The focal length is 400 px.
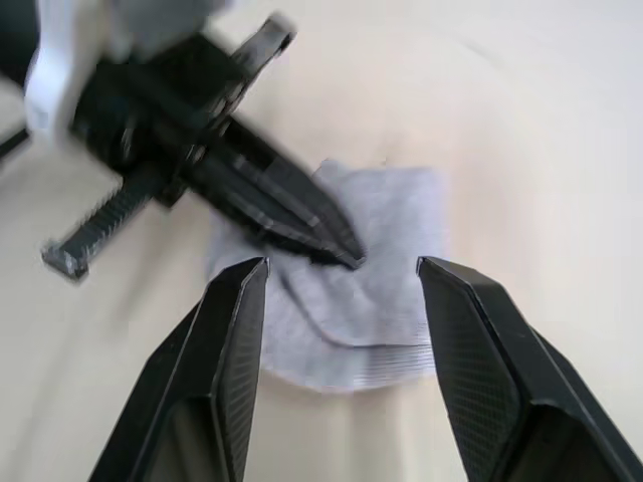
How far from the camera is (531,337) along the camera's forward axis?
0.209ft

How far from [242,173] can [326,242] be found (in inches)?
1.54

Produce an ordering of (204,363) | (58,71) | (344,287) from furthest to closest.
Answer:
(344,287), (58,71), (204,363)

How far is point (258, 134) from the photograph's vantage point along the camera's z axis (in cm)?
15.1

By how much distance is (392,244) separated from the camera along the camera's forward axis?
0.156 metres

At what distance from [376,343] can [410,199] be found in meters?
0.066

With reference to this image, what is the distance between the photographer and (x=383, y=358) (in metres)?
0.136

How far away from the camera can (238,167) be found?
0.141 m

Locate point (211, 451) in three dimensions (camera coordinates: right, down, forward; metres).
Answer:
(-0.017, 0.033, 0.061)

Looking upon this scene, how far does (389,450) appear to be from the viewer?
0.132 meters

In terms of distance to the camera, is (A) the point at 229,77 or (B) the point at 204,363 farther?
(A) the point at 229,77

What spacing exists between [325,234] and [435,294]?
0.060 m

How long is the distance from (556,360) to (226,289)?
0.188 ft

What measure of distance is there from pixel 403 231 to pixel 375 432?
0.247ft

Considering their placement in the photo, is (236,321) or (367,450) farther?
(367,450)

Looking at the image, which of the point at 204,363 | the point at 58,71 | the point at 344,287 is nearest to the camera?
the point at 204,363

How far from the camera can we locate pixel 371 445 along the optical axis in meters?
0.133

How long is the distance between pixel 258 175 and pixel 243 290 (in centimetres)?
7.6

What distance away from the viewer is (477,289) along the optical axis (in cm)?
7.4

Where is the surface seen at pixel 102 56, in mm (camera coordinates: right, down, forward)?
(-61, -51, 109)

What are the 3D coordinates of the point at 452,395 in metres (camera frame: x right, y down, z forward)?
(0.027, 0.032, 0.080)

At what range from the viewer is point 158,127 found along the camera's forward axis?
0.123 m
